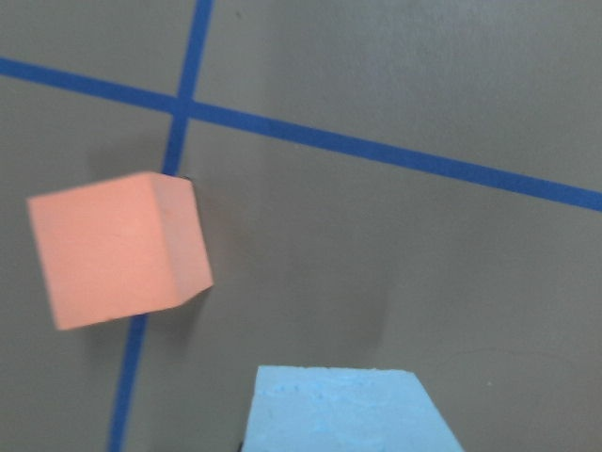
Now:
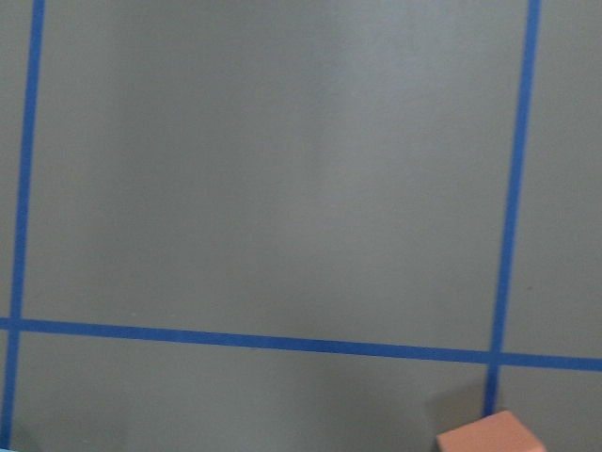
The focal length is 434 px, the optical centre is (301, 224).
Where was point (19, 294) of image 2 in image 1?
out of view
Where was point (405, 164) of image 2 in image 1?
out of view
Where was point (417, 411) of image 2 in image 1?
[69, 168]
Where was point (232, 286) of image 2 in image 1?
out of view
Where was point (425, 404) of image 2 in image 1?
[81, 159]
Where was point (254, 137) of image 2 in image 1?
out of view
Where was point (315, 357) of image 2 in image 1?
out of view
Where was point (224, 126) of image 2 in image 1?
out of view
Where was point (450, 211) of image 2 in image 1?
out of view
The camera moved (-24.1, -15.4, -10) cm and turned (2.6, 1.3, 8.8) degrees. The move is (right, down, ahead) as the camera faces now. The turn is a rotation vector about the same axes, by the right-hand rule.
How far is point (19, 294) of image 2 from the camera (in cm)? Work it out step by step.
Same point in image 1: out of view, so can't triangulate
Estimated depth ≈ 36.2 cm
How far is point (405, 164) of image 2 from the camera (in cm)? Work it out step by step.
Same point in image 1: out of view, so can't triangulate
Estimated depth ≈ 35.4 cm
